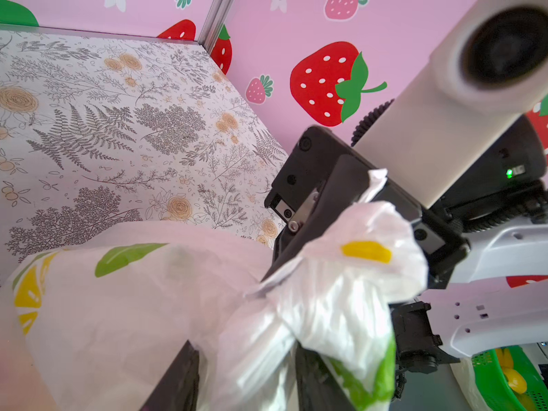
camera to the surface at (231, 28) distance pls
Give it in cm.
Approximately 65 cm.
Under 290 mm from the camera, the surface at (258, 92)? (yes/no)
No.
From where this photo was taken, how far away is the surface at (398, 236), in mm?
Approximately 65 mm.
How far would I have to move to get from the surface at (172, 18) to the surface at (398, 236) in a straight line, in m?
Approximately 0.70 m.
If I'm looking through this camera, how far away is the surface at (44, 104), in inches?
Approximately 11 in.
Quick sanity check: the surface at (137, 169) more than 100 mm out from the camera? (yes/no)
Yes.
